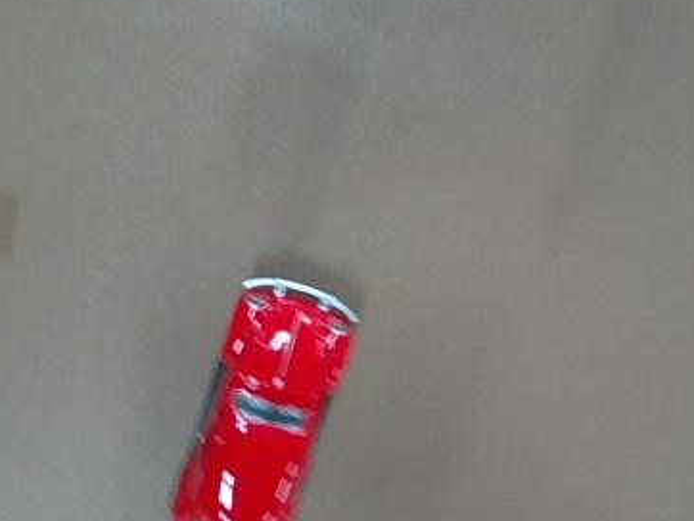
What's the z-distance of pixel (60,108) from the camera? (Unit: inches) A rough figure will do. The estimated depth of pixel (60,108) from the camera is 10 inches.
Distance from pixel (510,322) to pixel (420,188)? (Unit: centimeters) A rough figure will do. From pixel (420,188) to pixel (510,322) it is 6 centimeters.
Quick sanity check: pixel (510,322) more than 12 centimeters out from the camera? yes
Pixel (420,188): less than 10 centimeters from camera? no
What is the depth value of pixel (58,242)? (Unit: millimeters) Pixel (58,242) has a depth from the camera of 271 millimeters.
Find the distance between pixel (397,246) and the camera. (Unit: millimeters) Pixel (397,246) lies at roughly 282 millimeters from the camera.
